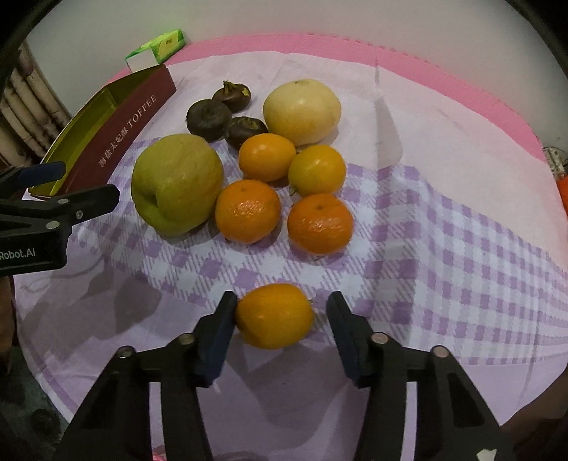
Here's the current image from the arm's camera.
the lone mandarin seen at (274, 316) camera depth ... 4 inches
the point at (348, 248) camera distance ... 5 inches
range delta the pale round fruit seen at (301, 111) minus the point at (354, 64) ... -4 inches
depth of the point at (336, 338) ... 4 inches
